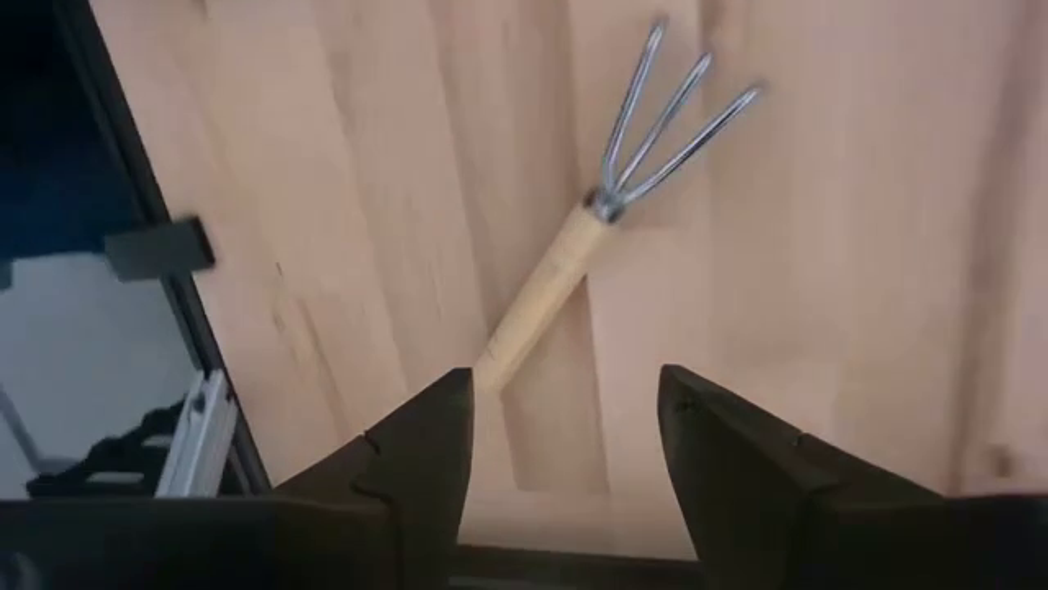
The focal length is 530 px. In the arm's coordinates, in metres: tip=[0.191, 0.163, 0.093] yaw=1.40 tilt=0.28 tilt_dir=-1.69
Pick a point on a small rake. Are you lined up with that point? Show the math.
Small rake: at (572, 261)
Spot straight below the gripper: (623, 250)
Error right in the image ≈ -0.017 m
Error up in the image ≈ -0.002 m
Image right, in the arm's axes = (cos(yaw), sin(yaw)) = (cos(1.40), sin(1.40)) = (0.170, 0.985)
Image up, in the arm's axes = (-sin(yaw), cos(yaw)) = (-0.985, 0.170)
Move = error right · image right + error up · image up = -0.017 · (0.170, 0.985) + (-0.002) · (-0.985, 0.170) = (-0.001, -0.017) m
Goal = tip + move = (0.191, 0.163) + (-0.001, -0.017) = (0.190, 0.146) m
Distance to move = √((-0.001)² + (-0.017)²) = 0.017 m
Lined up (within 0.02 m)? 0.017 < 0.02, so yes
